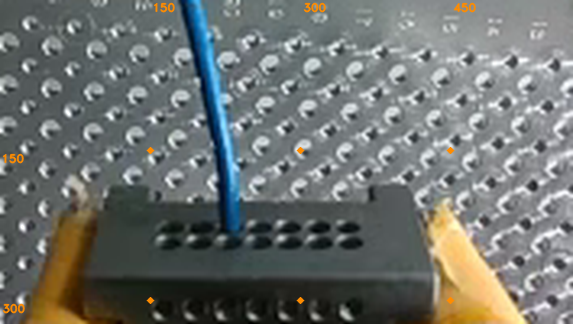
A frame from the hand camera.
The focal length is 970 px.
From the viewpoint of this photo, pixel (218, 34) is 0.439 m away.
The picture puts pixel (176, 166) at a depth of 0.461 m.
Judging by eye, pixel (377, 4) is 0.438 m from the camera.
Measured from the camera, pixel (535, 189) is 0.476 m away.
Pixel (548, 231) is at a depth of 0.483 m.
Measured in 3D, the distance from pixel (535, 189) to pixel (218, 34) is 0.170 m.
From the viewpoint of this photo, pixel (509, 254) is 0.486 m away.
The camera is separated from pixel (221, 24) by 0.438 m.
